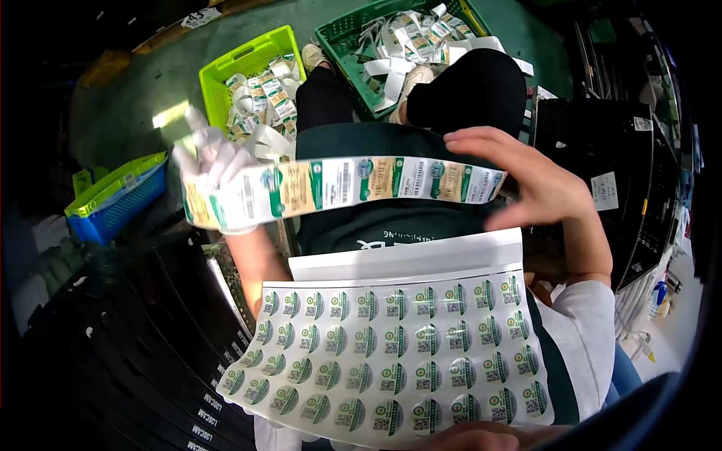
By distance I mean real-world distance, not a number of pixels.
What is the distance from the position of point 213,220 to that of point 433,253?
0.738ft

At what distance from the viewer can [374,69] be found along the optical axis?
2.375 ft

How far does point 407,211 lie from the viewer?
35.3cm

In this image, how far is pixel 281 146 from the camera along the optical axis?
0.768 m

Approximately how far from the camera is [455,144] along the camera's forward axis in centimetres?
19.3

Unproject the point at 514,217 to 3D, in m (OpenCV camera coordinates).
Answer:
(0.153, -0.009, 0.188)

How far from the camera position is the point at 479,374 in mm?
100

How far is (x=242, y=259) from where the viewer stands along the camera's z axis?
29.3cm

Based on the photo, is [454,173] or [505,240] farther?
[454,173]

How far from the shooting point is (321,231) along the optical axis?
0.395 meters

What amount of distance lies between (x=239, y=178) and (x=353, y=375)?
0.675 feet

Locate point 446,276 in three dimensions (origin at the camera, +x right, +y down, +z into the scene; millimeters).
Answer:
(62, 36, 152)

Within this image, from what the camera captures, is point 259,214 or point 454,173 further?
point 454,173

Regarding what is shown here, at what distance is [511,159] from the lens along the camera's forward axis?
0.546 feet

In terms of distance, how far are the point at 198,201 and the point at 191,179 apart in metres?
0.026

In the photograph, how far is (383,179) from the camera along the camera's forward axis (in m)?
0.308

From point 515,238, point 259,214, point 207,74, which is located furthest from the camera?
point 207,74

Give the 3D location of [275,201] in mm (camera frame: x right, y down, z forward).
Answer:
(-91, -27, 244)

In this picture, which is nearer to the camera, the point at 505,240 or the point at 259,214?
the point at 505,240

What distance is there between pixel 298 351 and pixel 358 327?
0.048 m

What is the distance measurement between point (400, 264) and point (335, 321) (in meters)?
0.069

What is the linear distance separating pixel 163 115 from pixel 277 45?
0.747 meters

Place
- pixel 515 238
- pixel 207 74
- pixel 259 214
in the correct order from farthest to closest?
pixel 207 74 → pixel 259 214 → pixel 515 238
